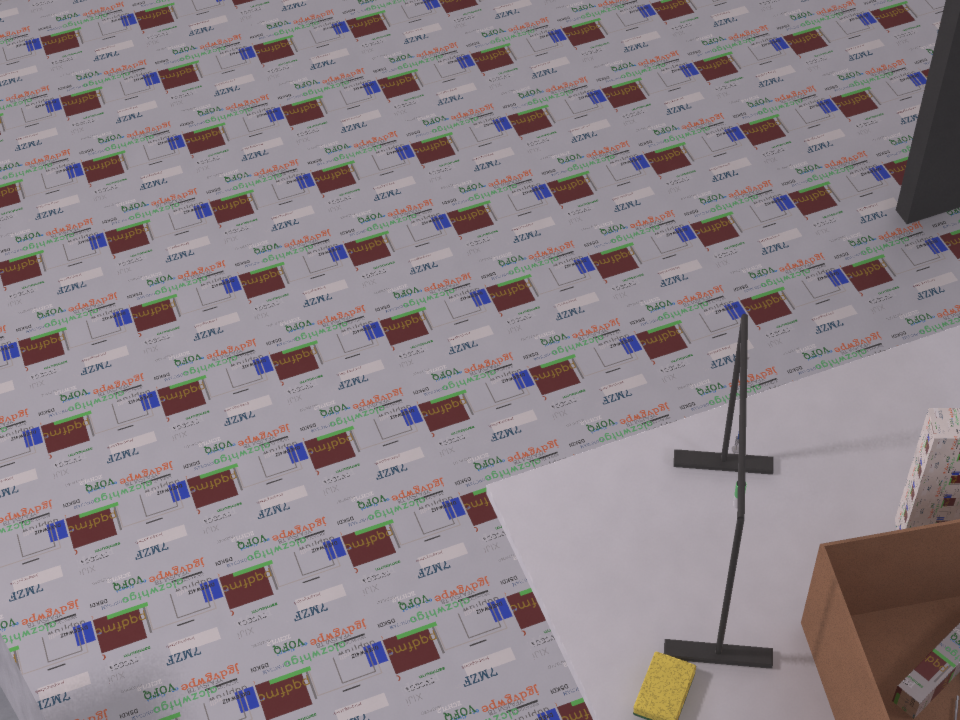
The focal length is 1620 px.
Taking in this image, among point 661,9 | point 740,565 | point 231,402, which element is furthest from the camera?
point 661,9

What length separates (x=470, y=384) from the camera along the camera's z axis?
3865 mm

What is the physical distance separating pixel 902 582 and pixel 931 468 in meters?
0.179

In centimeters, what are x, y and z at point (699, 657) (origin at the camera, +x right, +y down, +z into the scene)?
(32.5, 44.0, 240.0)

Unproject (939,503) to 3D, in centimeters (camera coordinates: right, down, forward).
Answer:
(68.6, 21.4, 242.3)

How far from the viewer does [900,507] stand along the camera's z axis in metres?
2.514

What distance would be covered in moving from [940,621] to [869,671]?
0.338 meters

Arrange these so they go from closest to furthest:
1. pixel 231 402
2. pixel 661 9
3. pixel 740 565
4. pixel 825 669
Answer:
pixel 825 669
pixel 740 565
pixel 231 402
pixel 661 9

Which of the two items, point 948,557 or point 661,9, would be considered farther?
point 661,9

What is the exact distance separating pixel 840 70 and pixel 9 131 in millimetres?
2310

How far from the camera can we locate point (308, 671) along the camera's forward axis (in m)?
3.397

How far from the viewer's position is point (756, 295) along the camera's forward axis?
401.2cm

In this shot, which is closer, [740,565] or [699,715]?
[699,715]

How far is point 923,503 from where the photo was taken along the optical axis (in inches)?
95.43

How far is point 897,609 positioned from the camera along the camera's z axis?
2.451 m

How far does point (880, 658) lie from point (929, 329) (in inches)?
66.37

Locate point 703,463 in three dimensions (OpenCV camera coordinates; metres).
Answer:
(0.361, 0.167, 2.620)

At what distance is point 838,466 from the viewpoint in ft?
8.604

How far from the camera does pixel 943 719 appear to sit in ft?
7.662

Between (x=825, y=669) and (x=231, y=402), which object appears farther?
(x=231, y=402)

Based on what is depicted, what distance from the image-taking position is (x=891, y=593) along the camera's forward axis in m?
2.415

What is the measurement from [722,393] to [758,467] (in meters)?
1.222

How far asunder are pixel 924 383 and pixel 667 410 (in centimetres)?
112.0
